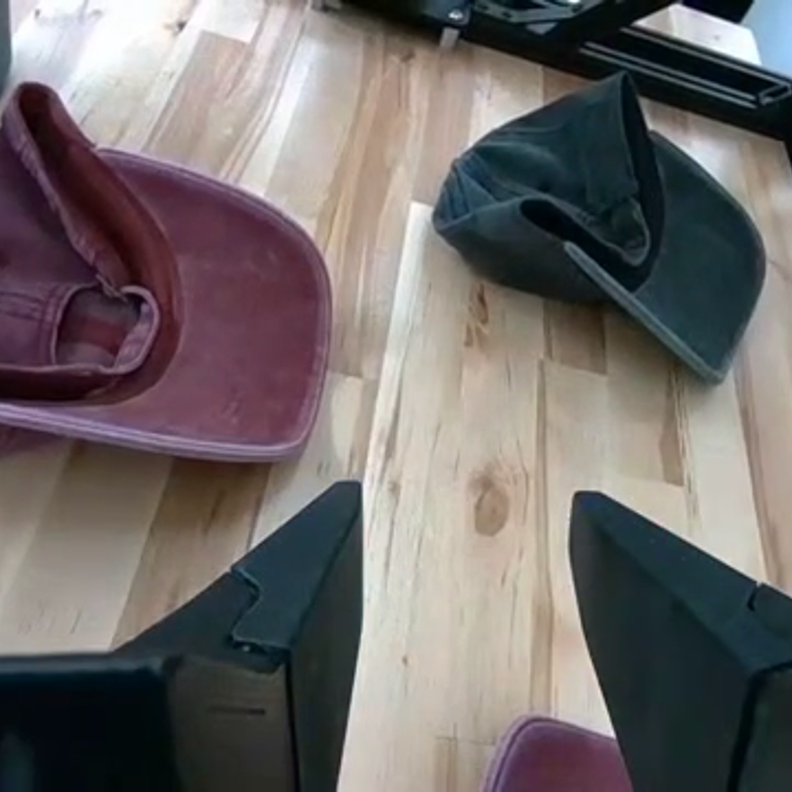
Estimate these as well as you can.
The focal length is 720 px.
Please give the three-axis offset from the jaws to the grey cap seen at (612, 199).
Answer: 11.4 cm to the right, 2.0 cm up, 40.6 cm forward.
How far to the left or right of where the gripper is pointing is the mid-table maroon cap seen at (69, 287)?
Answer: 18.2 cm to the left.
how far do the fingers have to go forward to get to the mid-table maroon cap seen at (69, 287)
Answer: 24.0 cm.
